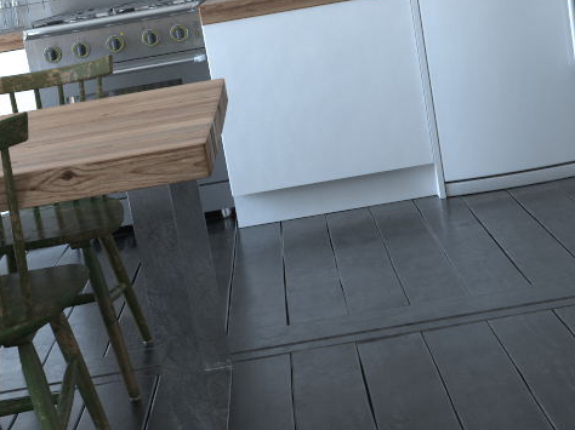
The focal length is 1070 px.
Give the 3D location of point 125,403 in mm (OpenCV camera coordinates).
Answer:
(-399, 463, 2675)

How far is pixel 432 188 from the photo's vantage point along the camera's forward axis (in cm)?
417

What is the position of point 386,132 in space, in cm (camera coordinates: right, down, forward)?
(38, -31, 404)

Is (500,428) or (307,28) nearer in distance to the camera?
(500,428)

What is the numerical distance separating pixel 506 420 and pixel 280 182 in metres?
1.97

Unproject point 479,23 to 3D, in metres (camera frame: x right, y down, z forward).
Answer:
(0.71, -0.71, 3.92)

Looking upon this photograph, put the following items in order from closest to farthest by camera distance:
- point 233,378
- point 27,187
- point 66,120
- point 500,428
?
point 27,187, point 500,428, point 66,120, point 233,378

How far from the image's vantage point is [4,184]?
1.87 m

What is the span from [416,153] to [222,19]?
89 centimetres

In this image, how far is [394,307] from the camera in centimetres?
302

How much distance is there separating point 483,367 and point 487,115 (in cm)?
168

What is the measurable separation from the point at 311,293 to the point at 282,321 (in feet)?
0.73

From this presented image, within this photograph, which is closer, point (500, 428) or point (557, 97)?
point (500, 428)

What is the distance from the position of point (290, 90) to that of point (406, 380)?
1718mm

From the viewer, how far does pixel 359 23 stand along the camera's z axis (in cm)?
394

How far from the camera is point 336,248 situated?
3.67 m

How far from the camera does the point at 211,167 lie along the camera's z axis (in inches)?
75.9

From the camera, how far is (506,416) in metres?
2.27

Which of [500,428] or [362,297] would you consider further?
[362,297]

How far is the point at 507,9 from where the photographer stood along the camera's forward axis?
12.8ft

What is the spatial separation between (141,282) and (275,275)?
0.50 m

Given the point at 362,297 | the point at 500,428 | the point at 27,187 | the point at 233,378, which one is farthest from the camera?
the point at 362,297

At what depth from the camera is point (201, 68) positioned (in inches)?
163
